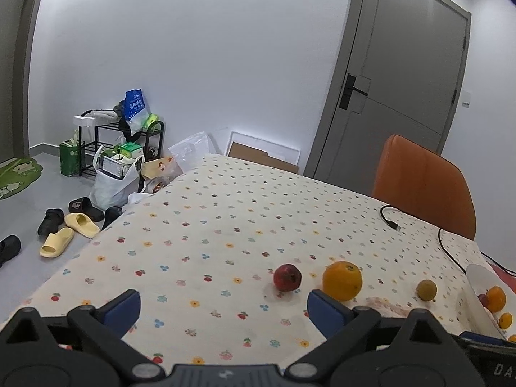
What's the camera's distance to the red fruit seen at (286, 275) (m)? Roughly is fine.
about 0.22 m
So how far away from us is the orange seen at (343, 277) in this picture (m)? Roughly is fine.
about 0.22 m
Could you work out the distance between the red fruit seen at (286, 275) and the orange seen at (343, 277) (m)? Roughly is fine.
about 0.05 m
